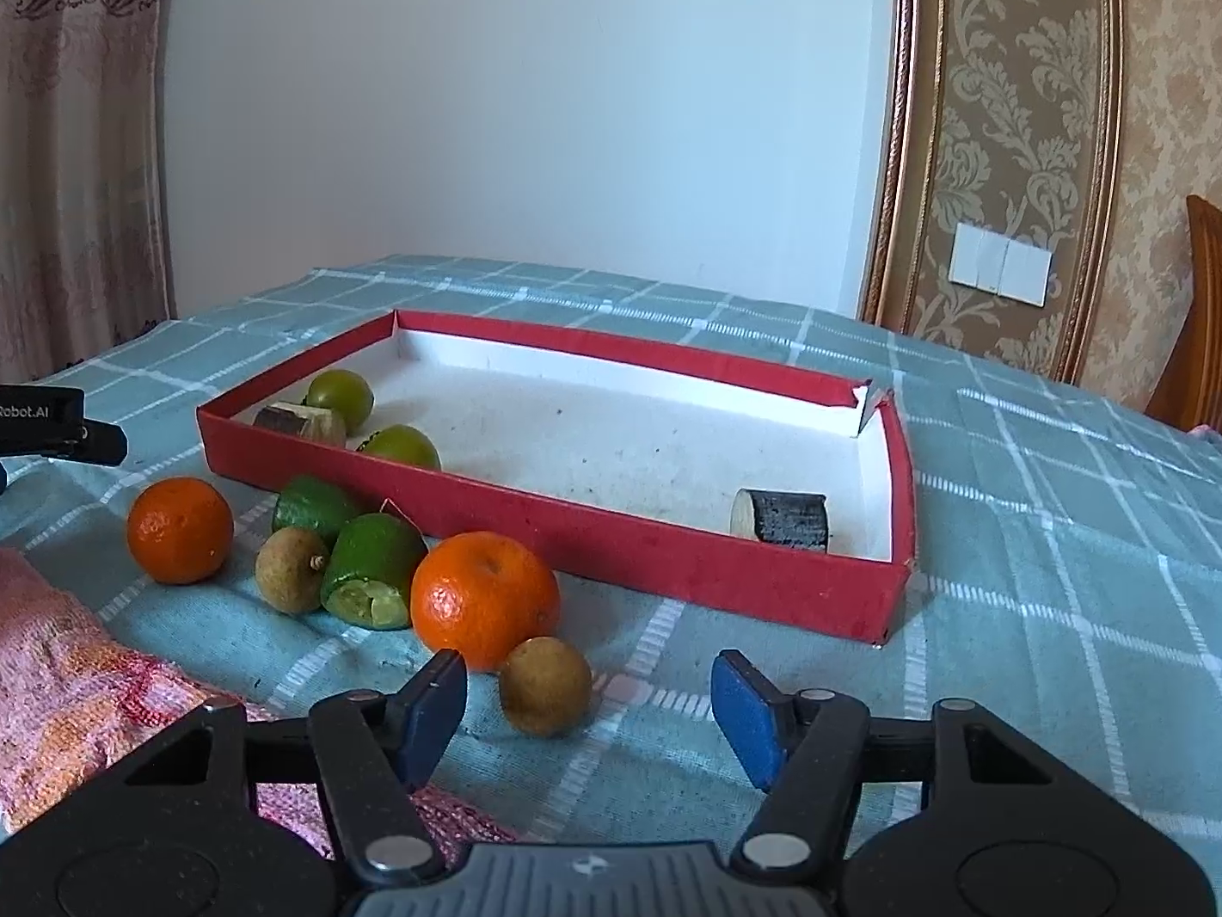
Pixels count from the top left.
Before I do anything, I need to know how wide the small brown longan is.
Around 25 mm
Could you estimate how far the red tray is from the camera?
Around 217 mm
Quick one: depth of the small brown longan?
Around 163 mm
